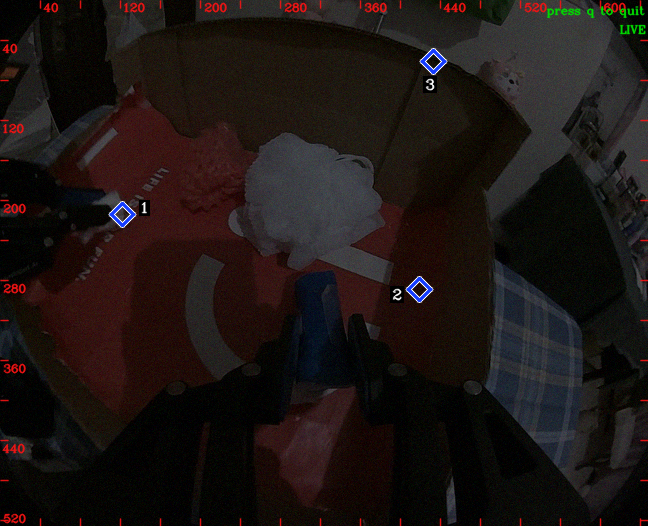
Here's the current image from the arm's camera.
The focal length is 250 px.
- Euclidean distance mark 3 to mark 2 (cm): 16
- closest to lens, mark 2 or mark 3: mark 3
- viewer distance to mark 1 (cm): 15
